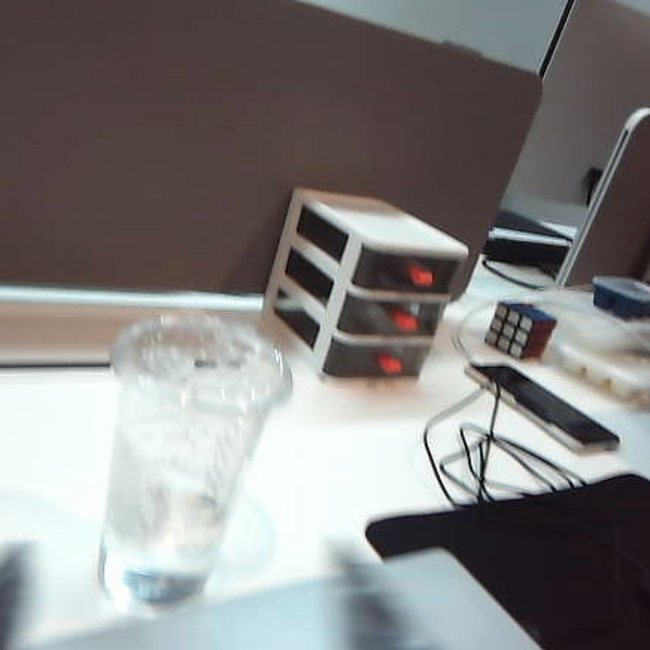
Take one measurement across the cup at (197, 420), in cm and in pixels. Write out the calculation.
Actual size ≈ 15.8 cm
Edges: (184, 600), (206, 314)
Size in pixels = √((206 − 184)² + (600 − 314)²) = 287 px
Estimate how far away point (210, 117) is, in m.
0.668
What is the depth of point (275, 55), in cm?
66.6
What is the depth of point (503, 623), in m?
0.409
